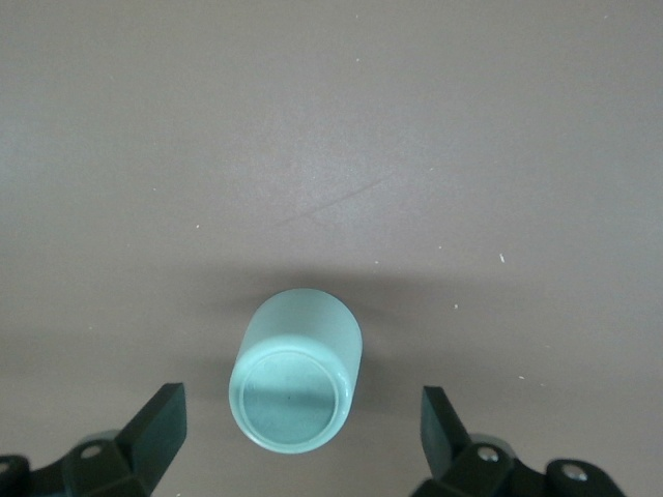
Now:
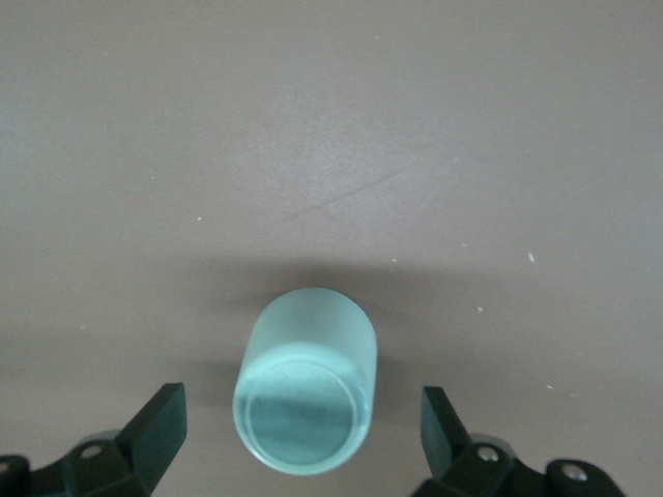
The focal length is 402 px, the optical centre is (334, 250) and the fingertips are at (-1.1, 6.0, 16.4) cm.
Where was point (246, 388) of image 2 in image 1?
[239, 377]
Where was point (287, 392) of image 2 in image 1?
[276, 379]
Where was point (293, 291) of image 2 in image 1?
[284, 291]
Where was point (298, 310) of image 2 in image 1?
[288, 307]
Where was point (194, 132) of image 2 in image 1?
[192, 147]
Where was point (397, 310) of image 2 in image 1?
[381, 309]
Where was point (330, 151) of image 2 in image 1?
[317, 163]
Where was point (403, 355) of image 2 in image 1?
[388, 351]
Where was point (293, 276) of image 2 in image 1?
[284, 279]
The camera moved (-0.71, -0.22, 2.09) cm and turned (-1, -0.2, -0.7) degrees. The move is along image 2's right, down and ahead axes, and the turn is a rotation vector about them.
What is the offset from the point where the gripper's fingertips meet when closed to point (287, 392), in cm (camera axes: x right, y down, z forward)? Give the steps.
In image 1: (276, 379)
Lens distortion: small
Corrected for the turn = (276, 379) rotated by (1, 0.2, 0.7) degrees = (276, 371)
Shift in y = 371 - 392 = -21 px
Pixels from centre = 371 - 250 = 121 px
Depth = (focal length × move down - pixels from centre × move ahead) / shift = (402 × (-0.22) - 121 × 2.09) / (-21) = (-88.44 - 252.89) / (-21) = -341.33 / (-21) = 16.3 cm
Right of the camera = (x - centre x) × depth / focal length = (287 - 334) × 16.3 / 402 = -1.9 cm
Down from the camera = (y - centre y) × depth / focal length = (392 - 250) × 16.3 / 402 = 5.8 cm
From the fingertips = (right, down, depth) - fingertips = (-1.9, 5.8, 16.3) - (-1.1, 6.0, 16.4) = (-0.8, -0.2, -0.1) cm
Is that point where the fingertips would close? yes
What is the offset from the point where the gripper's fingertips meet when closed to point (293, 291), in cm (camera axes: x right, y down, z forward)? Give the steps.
In image 1: (284, 291)
Lens distortion: small
Corrected for the turn = (284, 291) rotated by (1, 0.2, 0.7) degrees = (285, 283)
Shift in x = 285 - 293 = -8 px, too small to triangulate
Depth ≈ 23.7 cm
Right of the camera = (x - centre x) × depth / focal length = (293 - 334) × 23.7 / 402 = -2.4 cm
Down from the camera = (y - centre y) × depth / focal length = (291 - 250) × 23.7 / 402 = 2.4 cm
From the fingertips = (right, down, depth) - fingertips = (-2.4, 2.4, 23.7) - (-1.1, 6.0, 16.4) = (-1.3, -3.6, 7.3) cm
Is that point where the fingertips would close? no
